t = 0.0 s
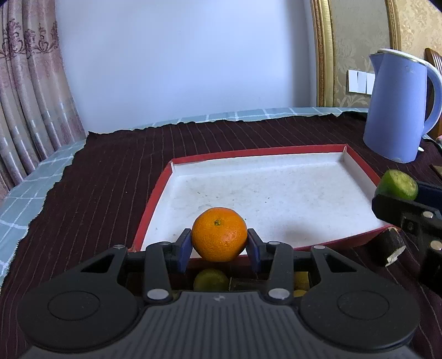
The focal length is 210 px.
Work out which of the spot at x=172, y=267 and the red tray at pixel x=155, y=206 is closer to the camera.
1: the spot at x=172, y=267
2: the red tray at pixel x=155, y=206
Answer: 1: the spot at x=172, y=267
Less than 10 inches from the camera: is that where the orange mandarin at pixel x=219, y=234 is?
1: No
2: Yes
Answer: 2: Yes
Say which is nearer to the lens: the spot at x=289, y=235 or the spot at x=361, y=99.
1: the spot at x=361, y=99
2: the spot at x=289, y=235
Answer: 2: the spot at x=289, y=235
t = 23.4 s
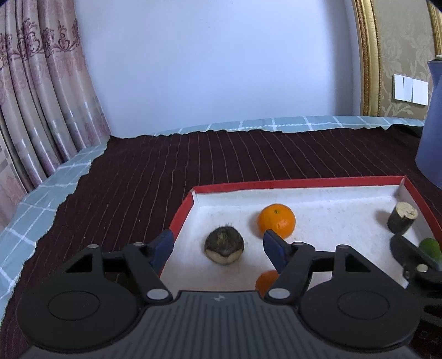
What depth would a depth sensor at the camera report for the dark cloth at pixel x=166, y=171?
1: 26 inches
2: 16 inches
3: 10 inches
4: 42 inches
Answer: 2: 16 inches
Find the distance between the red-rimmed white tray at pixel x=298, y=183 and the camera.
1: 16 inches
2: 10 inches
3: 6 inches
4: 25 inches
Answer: 2: 10 inches
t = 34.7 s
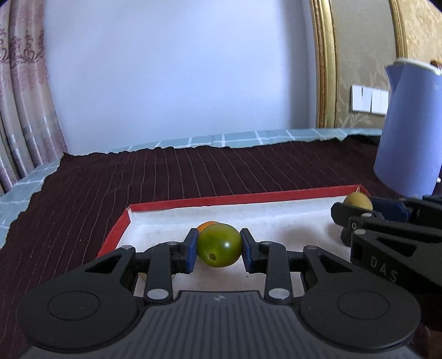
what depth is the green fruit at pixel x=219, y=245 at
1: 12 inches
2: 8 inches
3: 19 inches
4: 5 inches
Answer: 4: 5 inches
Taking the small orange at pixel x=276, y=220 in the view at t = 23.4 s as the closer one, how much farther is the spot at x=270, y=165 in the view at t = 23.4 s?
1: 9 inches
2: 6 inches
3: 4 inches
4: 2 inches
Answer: 2: 6 inches
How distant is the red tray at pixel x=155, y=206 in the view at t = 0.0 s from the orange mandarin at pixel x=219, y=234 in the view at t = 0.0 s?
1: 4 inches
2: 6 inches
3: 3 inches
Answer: 2: 6 inches
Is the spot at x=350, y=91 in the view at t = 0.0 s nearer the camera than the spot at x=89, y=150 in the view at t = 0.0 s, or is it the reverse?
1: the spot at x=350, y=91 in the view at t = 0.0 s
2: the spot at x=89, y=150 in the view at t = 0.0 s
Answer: 2: the spot at x=89, y=150 in the view at t = 0.0 s
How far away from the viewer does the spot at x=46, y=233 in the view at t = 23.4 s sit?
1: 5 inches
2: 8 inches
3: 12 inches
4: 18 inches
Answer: 3: 12 inches
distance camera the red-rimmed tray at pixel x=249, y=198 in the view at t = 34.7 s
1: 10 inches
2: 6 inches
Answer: 1: 10 inches
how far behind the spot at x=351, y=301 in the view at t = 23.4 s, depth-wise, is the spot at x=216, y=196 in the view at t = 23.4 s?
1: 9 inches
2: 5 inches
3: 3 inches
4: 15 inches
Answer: 1: 9 inches
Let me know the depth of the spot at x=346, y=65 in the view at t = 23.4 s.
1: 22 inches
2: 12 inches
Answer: 1: 22 inches
